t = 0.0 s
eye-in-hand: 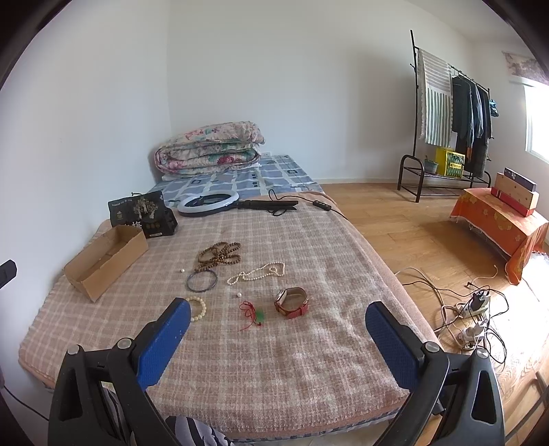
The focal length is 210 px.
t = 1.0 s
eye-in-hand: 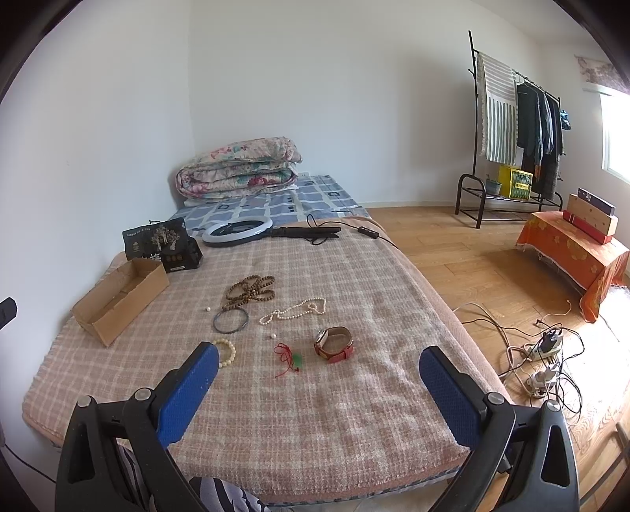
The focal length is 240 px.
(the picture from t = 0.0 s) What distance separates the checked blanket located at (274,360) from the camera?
277 mm
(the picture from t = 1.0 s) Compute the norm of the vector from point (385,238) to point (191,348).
601 mm
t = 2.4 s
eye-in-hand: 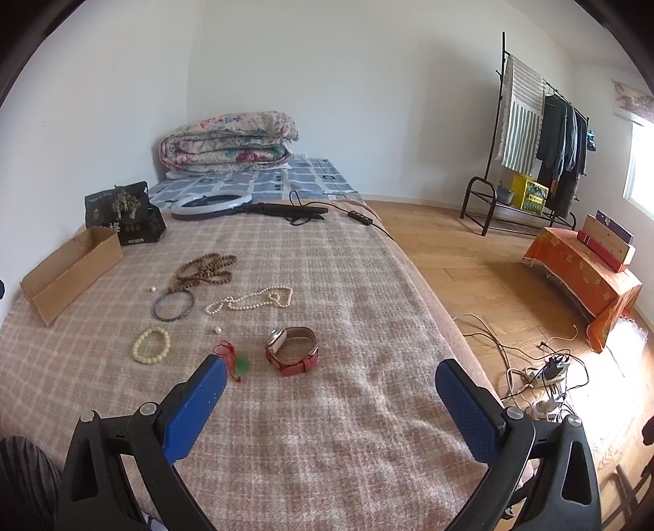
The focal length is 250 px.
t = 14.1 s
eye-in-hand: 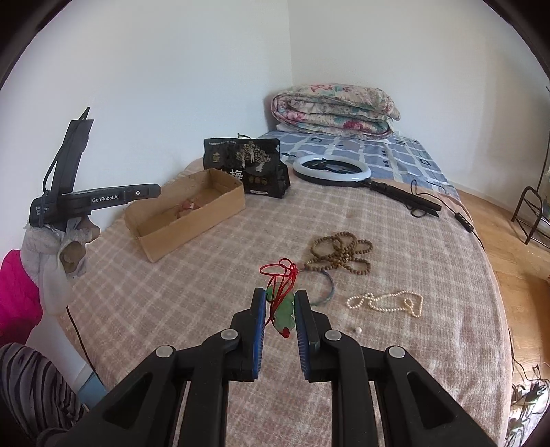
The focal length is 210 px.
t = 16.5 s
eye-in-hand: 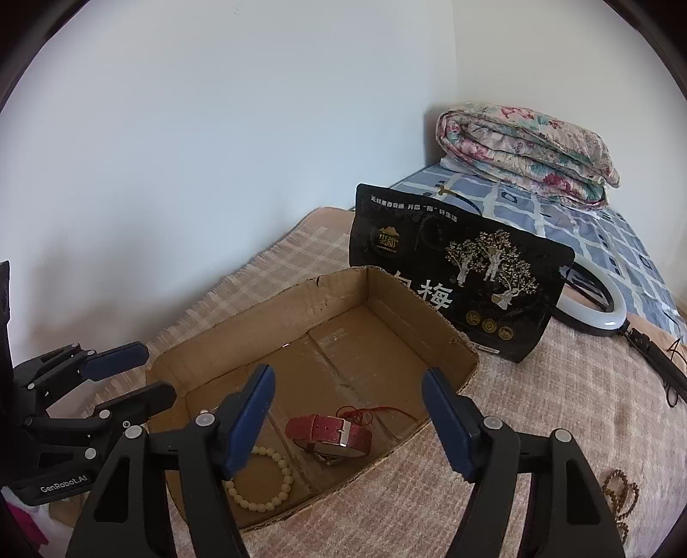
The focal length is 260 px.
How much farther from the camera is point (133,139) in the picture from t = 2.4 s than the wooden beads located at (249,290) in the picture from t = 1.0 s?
271 mm
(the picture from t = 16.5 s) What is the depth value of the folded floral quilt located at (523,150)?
676 mm
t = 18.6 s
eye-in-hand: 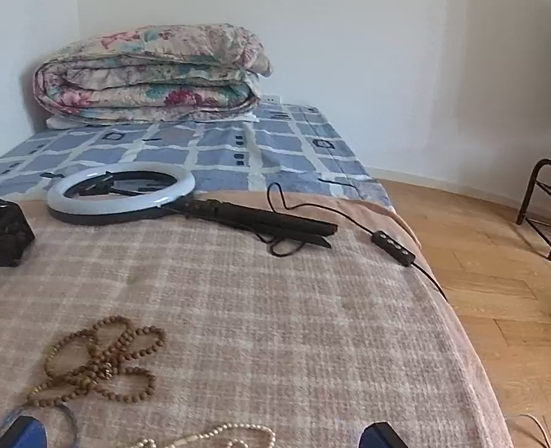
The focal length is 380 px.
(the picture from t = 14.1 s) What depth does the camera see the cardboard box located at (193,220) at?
387 mm
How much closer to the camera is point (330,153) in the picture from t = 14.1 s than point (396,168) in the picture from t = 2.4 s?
940 mm
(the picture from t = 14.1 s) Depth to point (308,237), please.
397 mm
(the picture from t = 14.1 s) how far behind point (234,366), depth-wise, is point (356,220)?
370 mm
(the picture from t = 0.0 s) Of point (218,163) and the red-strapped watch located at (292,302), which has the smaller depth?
The red-strapped watch located at (292,302)
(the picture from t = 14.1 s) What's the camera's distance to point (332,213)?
458 mm
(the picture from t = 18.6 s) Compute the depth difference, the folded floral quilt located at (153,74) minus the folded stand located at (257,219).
566 mm
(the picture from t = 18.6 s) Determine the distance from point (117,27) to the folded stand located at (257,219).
1387 mm
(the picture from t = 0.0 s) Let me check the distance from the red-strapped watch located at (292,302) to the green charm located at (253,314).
74 mm
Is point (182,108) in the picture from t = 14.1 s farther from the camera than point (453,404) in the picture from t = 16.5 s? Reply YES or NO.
YES
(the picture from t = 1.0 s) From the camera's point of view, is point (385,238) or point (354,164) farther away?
Point (354,164)
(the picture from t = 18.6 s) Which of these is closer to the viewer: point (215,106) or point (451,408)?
Point (451,408)
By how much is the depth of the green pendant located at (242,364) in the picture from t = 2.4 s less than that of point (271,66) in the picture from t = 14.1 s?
769 mm
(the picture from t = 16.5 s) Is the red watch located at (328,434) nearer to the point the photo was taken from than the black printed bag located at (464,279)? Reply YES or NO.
YES
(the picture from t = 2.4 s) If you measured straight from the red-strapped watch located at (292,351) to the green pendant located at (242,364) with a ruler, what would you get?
61 mm
